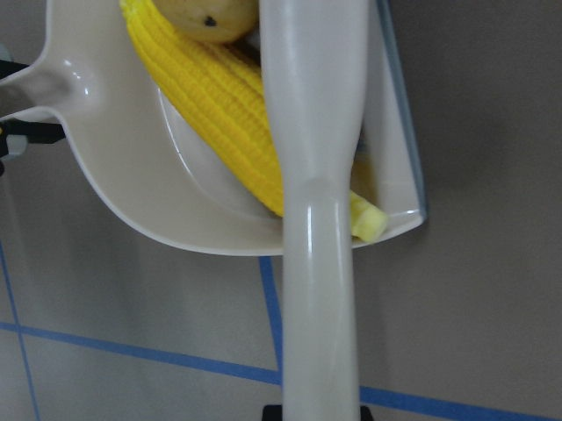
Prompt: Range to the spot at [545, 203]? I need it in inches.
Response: about 6.7 inches

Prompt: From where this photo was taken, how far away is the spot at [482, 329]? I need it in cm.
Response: about 19.3 centimeters

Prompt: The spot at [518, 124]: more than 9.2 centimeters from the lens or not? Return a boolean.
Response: true

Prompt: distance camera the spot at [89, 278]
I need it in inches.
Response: about 15.1 inches

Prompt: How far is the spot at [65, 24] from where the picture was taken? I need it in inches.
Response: about 9.2 inches

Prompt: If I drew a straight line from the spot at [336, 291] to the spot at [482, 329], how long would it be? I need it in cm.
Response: about 10.7 centimeters

